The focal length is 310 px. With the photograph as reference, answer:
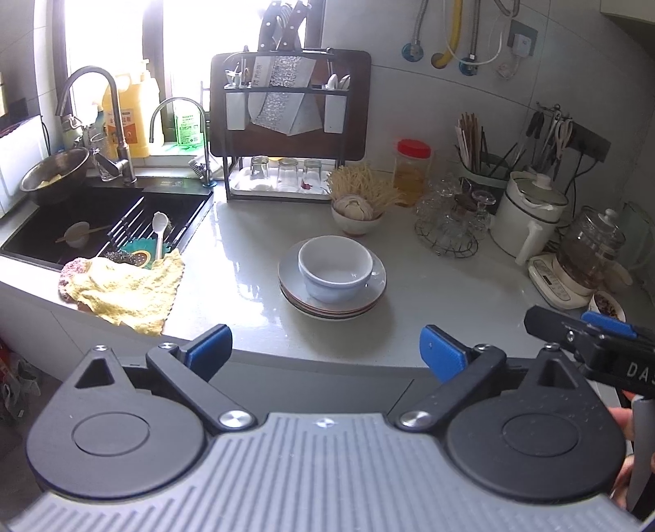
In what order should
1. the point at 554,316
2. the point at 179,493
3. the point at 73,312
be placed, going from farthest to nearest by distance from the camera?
the point at 73,312 → the point at 554,316 → the point at 179,493

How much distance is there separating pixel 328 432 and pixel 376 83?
0.833m

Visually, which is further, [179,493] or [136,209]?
[136,209]

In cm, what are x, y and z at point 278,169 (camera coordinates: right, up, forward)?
(-13.0, 23.9, 79.1)

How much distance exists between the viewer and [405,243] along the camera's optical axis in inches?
27.52

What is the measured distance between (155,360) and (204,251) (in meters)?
0.575

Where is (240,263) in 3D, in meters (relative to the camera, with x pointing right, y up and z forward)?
(-0.172, -0.010, 0.597)

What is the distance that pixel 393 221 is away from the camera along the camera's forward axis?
767 millimetres

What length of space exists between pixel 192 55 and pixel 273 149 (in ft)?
1.580

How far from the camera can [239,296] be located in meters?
0.533

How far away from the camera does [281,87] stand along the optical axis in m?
0.590

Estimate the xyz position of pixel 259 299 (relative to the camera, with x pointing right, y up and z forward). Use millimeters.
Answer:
(-120, -72, 533)

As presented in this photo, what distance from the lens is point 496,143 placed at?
77.5 cm

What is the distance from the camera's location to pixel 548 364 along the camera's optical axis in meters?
0.077

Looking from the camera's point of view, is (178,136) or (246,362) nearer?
(246,362)

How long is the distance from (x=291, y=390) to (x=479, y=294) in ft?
1.403

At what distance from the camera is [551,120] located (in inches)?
25.04

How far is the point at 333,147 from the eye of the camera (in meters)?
0.720

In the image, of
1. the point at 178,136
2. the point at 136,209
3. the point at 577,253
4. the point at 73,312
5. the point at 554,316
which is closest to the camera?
the point at 554,316

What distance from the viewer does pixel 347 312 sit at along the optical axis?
18.57 inches

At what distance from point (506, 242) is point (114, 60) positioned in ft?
4.628

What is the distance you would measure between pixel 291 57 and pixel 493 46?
0.546 m
